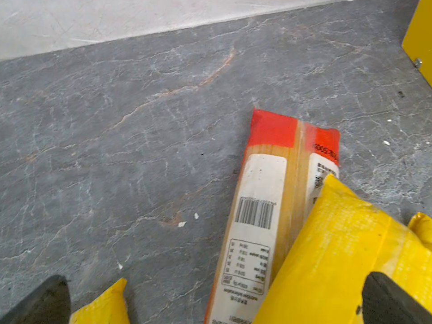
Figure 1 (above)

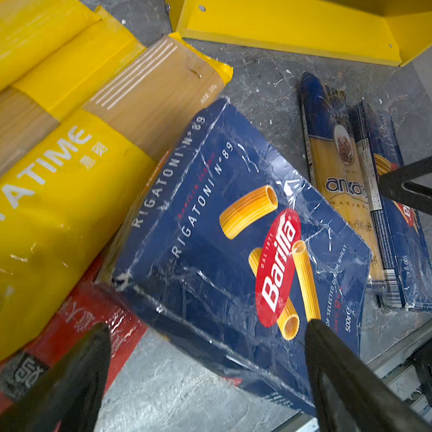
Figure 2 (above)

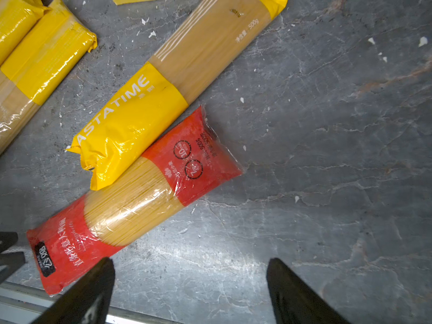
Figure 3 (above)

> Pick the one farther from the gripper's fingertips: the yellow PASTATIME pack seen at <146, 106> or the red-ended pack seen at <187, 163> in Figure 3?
yellow PASTATIME pack
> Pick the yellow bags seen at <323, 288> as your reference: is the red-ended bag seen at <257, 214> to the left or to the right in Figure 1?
left
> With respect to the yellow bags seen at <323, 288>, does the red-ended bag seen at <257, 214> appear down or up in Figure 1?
up
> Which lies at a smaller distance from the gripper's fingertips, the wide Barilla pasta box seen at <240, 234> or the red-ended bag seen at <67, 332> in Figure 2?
wide Barilla pasta box
